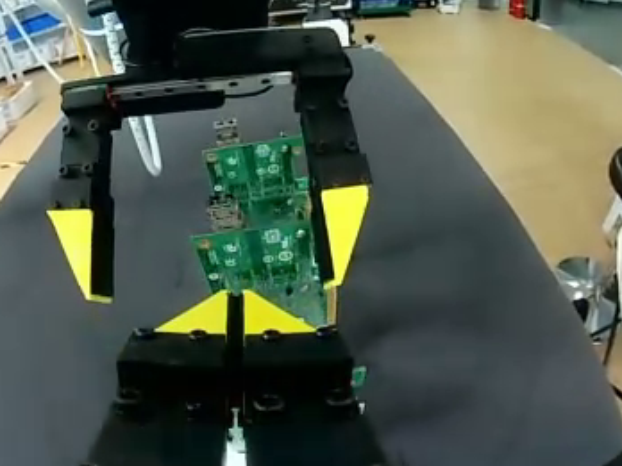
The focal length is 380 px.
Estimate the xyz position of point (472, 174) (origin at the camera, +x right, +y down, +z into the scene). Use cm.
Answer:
(19.3, -6.1, 41.5)

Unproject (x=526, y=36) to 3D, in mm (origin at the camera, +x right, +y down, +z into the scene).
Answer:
(2154, -1702, 2820)

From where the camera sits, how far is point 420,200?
394mm

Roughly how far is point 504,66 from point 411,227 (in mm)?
2687

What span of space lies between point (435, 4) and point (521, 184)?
3.00 m

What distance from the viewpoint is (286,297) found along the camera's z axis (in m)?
0.21

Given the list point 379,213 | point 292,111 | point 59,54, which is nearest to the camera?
point 379,213

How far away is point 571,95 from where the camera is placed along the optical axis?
201.7cm

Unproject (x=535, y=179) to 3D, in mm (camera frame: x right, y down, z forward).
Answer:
(1051, -190, 1521)

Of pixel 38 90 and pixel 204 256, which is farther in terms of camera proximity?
pixel 38 90

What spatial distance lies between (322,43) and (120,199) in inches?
14.60

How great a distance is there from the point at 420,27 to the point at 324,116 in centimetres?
355.8

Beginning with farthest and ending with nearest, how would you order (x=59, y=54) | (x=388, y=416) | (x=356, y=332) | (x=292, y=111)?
(x=59, y=54)
(x=292, y=111)
(x=356, y=332)
(x=388, y=416)

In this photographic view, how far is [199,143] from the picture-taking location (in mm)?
505

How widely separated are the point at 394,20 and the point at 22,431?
3.93 m

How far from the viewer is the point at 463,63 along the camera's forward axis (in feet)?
7.94

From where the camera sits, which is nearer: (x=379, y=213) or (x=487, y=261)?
(x=487, y=261)

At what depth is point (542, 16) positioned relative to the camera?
10.524 ft

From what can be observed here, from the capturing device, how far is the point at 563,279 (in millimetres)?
1128

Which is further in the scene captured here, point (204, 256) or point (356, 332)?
point (356, 332)

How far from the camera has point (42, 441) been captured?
0.686ft

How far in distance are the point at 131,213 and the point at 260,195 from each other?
0.24 metres

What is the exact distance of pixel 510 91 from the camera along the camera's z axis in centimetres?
208.3
